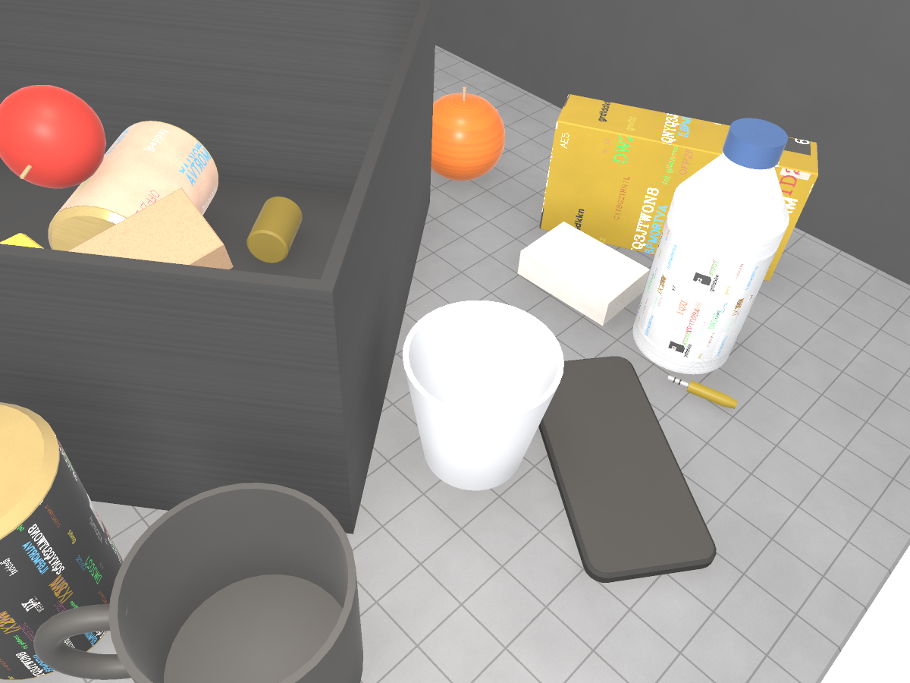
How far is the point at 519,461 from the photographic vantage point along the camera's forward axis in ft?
1.353

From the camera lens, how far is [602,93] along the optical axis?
0.899 metres

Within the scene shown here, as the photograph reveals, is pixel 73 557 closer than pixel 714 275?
Yes

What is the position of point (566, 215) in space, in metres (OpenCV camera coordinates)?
(0.085, -0.095, 0.571)

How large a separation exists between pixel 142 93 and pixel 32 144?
0.138 metres

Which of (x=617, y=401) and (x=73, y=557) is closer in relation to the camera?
(x=73, y=557)

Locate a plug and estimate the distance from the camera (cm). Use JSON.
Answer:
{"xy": [705, 392], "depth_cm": 46.8}

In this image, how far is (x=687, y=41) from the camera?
79.0 centimetres

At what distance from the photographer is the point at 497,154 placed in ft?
1.972

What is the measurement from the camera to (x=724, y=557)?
39.7 cm

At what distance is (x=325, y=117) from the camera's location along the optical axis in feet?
1.819

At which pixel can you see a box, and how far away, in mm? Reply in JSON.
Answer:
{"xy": [582, 272], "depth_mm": 518}

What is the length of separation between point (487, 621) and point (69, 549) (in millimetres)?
189

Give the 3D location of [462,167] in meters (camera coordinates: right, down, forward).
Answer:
(0.006, -0.137, 0.594)

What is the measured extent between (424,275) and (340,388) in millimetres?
240

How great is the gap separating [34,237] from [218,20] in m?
0.204

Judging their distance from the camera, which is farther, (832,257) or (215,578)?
(832,257)

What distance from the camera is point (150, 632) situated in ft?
1.048

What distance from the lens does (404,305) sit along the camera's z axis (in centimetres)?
51.0
